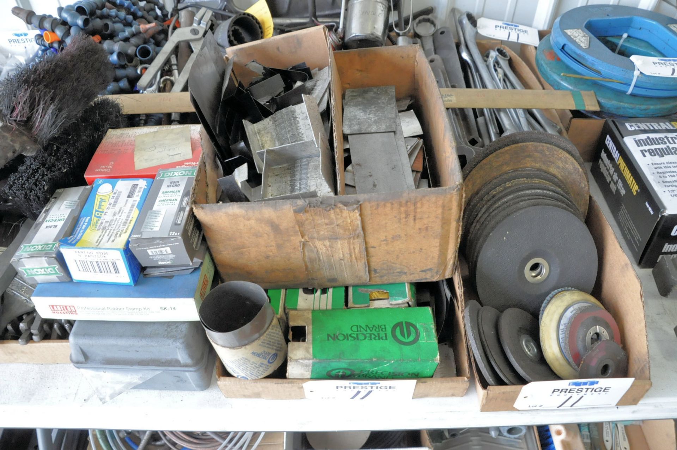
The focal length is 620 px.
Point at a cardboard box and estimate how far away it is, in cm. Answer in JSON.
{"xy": [342, 218], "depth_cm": 77.0}
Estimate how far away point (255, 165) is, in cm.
89.7
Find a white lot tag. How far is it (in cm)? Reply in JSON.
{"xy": [573, 393], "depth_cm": 78.1}
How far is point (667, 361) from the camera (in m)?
0.87
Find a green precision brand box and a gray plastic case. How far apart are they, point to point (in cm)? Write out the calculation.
Green precision brand box: at (363, 344), depth ~ 79.4 cm
Gray plastic case: at (147, 352), depth ~ 78.1 cm
Offset in the image plane ~ 27.5 cm
Depth offset = 79.4 - 78.1 = 1.3 cm
Straight-line distance = sqrt(offset in the image plane**2 + depth offset**2) = sqrt(27.5**2 + 1.3**2) = 27.5 cm
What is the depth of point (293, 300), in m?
0.86
